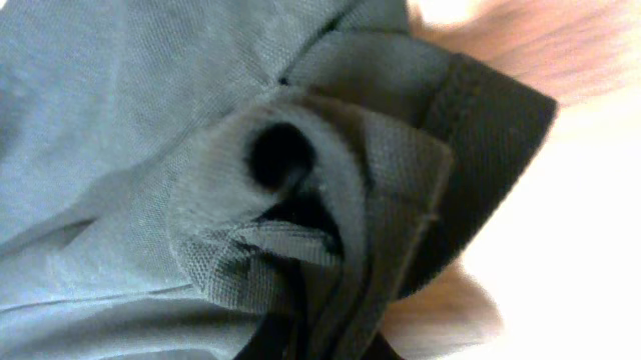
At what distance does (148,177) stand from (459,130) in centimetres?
12.1

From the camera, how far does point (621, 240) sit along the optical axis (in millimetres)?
86

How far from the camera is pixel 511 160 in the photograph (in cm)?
8.3

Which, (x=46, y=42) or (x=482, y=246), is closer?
(x=482, y=246)

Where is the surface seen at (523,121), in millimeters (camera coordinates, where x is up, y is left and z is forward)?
(14, -51, 81)

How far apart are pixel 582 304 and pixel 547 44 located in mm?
77

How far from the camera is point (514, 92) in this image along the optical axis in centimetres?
8.0

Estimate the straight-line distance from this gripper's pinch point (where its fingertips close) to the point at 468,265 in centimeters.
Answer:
5.0

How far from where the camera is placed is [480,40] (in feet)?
0.26

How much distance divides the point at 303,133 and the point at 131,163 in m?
0.09

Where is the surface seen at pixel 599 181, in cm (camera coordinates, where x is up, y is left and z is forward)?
(-0.1, -7.2, 8.2)

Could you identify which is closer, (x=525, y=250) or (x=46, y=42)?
(x=525, y=250)

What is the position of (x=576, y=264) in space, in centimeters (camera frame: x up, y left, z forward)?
(-2.5, -7.5, 9.3)

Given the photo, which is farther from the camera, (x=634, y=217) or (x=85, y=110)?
(x=85, y=110)

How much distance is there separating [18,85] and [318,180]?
0.16 metres

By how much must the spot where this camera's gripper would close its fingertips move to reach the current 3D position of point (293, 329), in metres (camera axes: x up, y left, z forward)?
(0.003, 0.005, -0.026)

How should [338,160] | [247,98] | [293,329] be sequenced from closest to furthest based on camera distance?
[293,329]
[338,160]
[247,98]

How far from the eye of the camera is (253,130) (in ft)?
0.33

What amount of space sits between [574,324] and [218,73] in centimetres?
14.2

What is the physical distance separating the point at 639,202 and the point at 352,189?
72 mm

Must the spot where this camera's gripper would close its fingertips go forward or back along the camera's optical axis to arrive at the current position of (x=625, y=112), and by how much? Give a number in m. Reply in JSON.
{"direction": "back", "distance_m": 0.021}

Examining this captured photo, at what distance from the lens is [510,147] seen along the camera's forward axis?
8.2cm

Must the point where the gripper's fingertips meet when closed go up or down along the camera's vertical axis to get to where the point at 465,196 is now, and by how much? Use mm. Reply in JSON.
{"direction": "up", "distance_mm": 30}

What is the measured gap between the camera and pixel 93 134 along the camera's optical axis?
5.77 inches

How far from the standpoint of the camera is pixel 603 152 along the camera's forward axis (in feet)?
0.26

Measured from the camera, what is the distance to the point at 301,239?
99mm

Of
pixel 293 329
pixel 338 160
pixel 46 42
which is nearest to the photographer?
pixel 293 329
